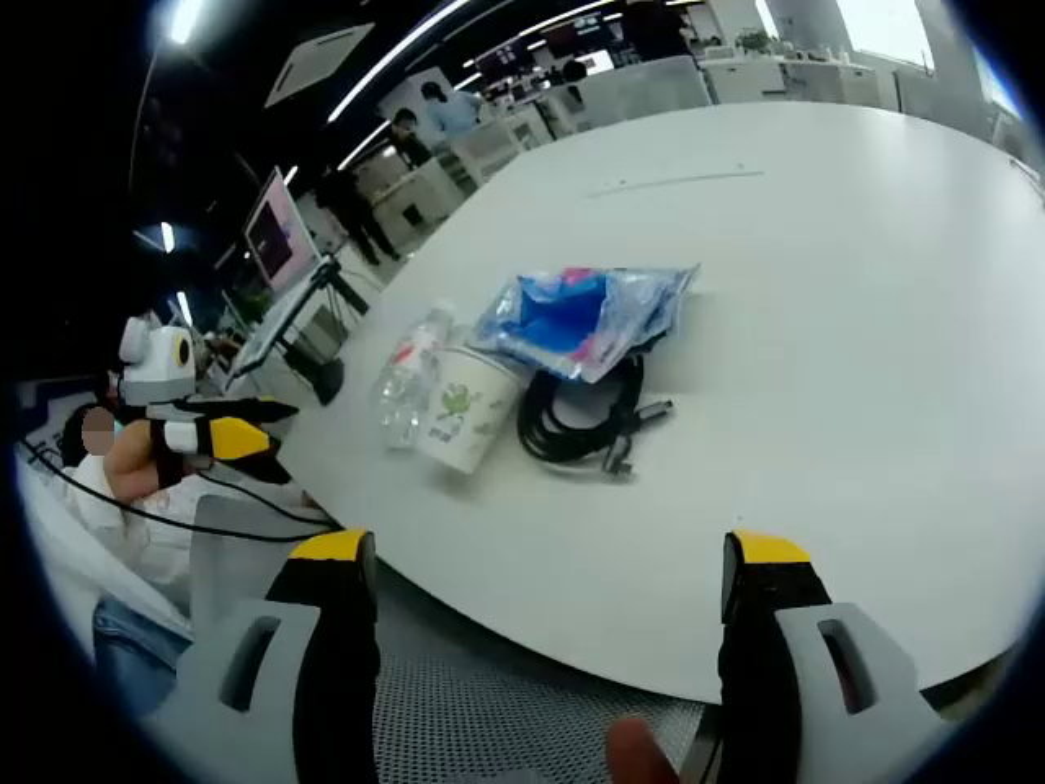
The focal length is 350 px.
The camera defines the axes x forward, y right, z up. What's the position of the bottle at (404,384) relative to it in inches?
(12.7, -5.4, -0.1)
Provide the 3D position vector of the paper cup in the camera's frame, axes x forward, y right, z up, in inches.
(9.6, -1.8, -0.3)
